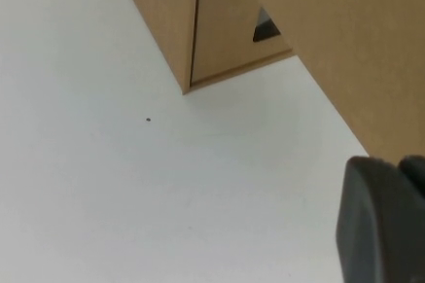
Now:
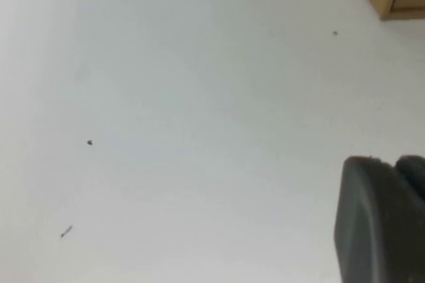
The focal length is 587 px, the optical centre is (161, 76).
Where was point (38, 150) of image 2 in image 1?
out of view
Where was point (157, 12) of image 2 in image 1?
[1, 146]
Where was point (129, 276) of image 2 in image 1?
out of view
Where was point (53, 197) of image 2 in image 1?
out of view
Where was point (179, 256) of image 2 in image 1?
out of view
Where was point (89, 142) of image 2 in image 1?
out of view
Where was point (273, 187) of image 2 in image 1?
out of view
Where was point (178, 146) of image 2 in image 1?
out of view
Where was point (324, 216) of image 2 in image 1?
out of view
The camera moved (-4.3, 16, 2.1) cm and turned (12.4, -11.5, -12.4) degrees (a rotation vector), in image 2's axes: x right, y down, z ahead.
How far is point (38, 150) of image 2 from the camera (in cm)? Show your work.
Match in image 1: out of view, so can't triangulate
Estimated depth ≈ 29.1 cm
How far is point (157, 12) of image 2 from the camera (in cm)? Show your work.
Match in image 1: (1, 146)
Lens distortion: small
Without the rotation = (1, 146) rotated by (-12.4, 11.5, 12.4) degrees = (93, 250)
Parallax in y = 250 − 12 = 238 px
Pixels from centre = 250 − 76 = 174 px
Depth = (focal length × move down − pixels from centre × move ahead) / parallax = (587 × 16 − 174 × 2.1) / 238 = (9392 − 365.4) / 238 = 9026.6 / 238 = 37.9 cm
